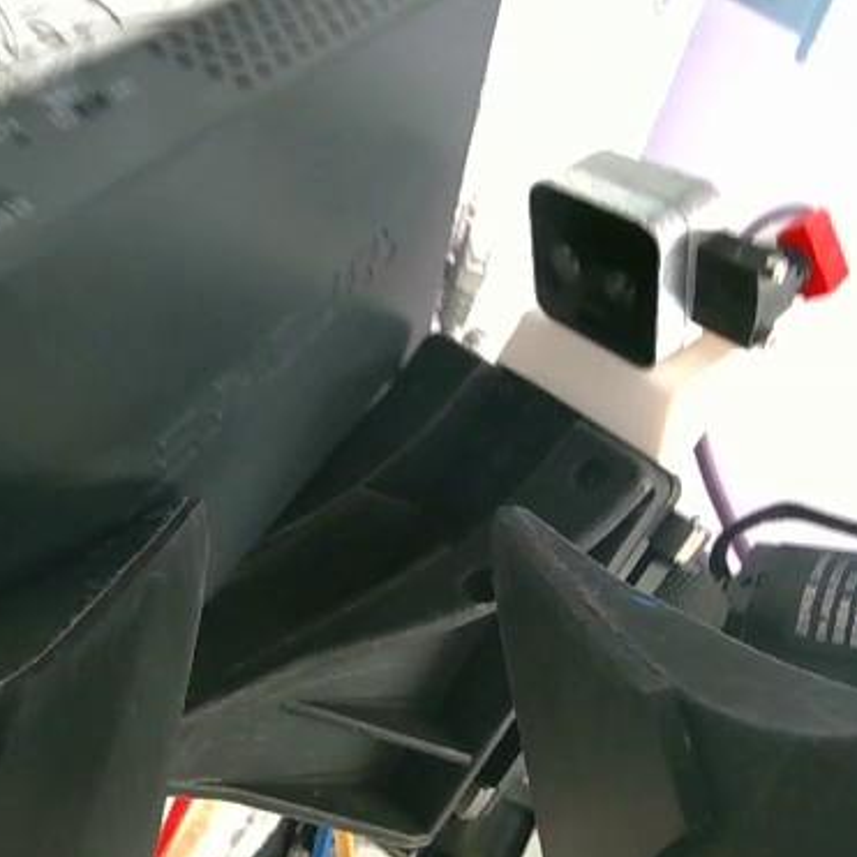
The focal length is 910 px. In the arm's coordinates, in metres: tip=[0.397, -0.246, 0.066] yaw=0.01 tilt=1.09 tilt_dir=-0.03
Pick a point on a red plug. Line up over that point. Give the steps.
Red plug: pixel (809, 236)
Spot straight below the gripper: (212, 461)
Gap right in the image ≈ 0.117 m
Gap up in the image ≈ -0.006 m (measured parallel to the ground, though from here the point appears above the landing spot)
Image right, in the arm's axes = (cos(yaw), sin(yaw)) = (cos(0.01), sin(0.01)) = (1.000, 0.010)
Image up, in the arm's axes = (-sin(yaw), cos(yaw)) = (-0.010, 1.000)
Move = gap right · image right + gap up · image up = 0.117 · (1.000, 0.010) + (-0.006) · (-0.010, 1.000) = (0.117, -0.005) m
Target = tip + move = (0.397, -0.246) + (0.117, -0.005) = (0.514, -0.251) m
Distance to move = √(0.117² + (-0.005)²) = 0.117 m
Lined up before the move (within 0.02 m)? 0.117 ≥ 0.02, so no
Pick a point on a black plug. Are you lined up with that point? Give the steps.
Black plug: pixel (747, 282)
Spot straight below the gripper: (212, 461)
Gap right in the image ≈ 0.097 m
Gap up in the image ≈ -0.008 m (measured parallel to the ground, though from here the point appears above the landing spot)
Image right, in the arm's axes = (cos(yaw), sin(yaw)) = (cos(0.01), sin(0.01)) = (1.000, 0.010)
Image up, in the arm's axes = (-sin(yaw), cos(yaw)) = (-0.010, 1.000)
Move = gap right · image right + gap up · image up = 0.097 · (1.000, 0.010) + (-0.008) · (-0.010, 1.000) = (0.097, -0.007) m
Target = tip + move = (0.397, -0.246) + (0.097, -0.007) = (0.494, -0.253) m
Distance to move = √(0.097² + (-0.007)²) = 0.097 m
Lined up (within 0.02 m)? 0.097 ≥ 0.02, so no
